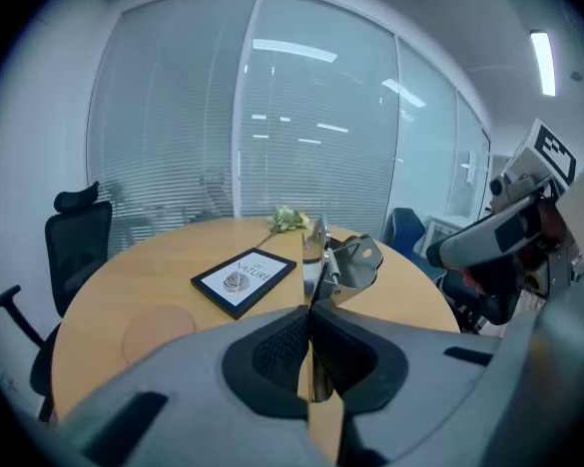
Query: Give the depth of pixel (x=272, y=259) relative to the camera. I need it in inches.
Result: 15.6
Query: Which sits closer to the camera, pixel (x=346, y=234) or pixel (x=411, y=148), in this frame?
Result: pixel (x=346, y=234)
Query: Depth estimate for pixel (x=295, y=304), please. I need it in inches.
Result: 10.6
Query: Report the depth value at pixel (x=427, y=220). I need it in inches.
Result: 47.0
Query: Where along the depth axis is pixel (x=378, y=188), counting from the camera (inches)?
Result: 37.9
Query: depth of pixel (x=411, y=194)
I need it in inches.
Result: 40.8
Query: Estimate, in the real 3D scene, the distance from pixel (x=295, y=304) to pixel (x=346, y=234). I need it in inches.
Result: 17.6
